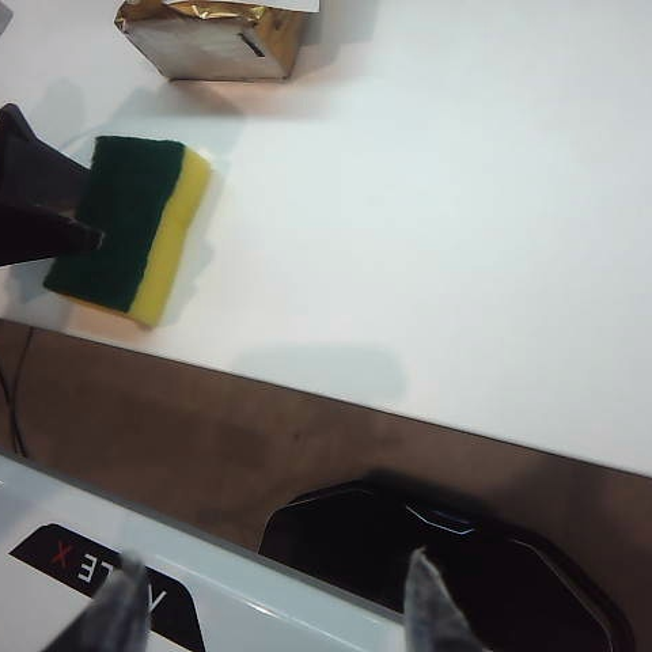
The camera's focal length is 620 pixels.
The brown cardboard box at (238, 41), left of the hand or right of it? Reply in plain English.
Hmm, left.
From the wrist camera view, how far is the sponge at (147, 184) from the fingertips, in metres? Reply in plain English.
About 0.306 m from the sponge.
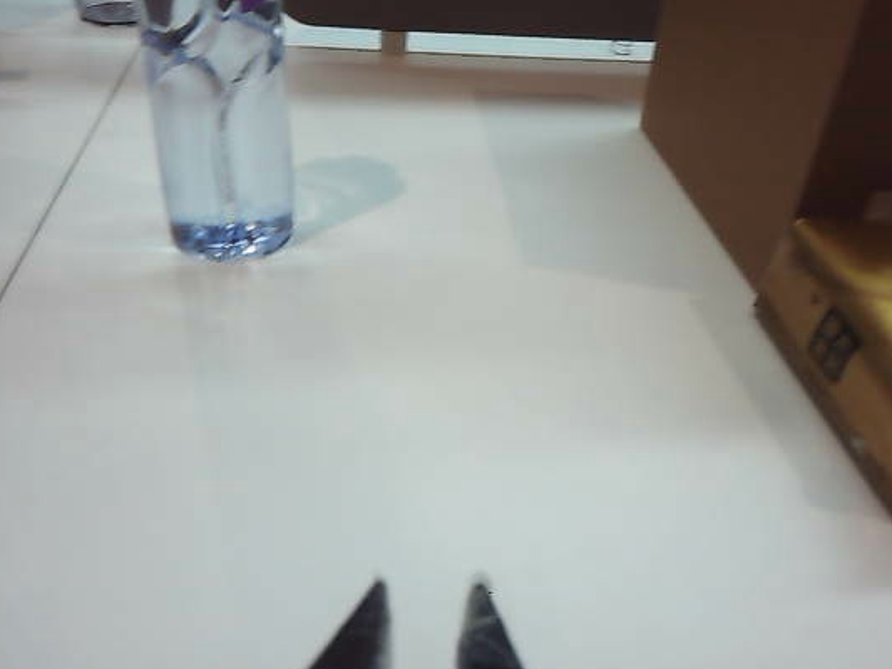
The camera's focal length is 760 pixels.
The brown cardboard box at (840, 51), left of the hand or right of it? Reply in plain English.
Hmm, right.
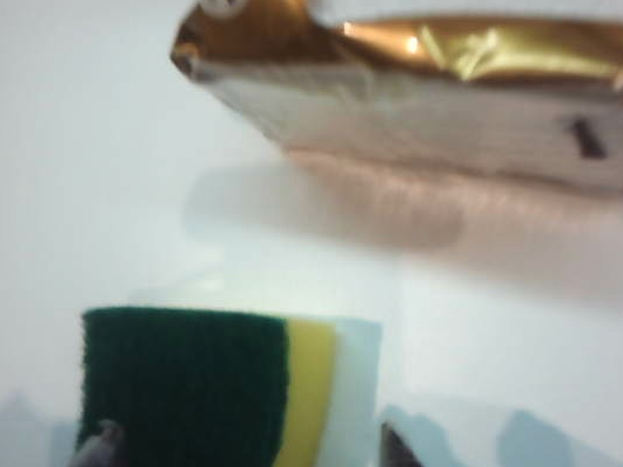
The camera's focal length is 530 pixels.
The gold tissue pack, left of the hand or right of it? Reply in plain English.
Hmm, right.
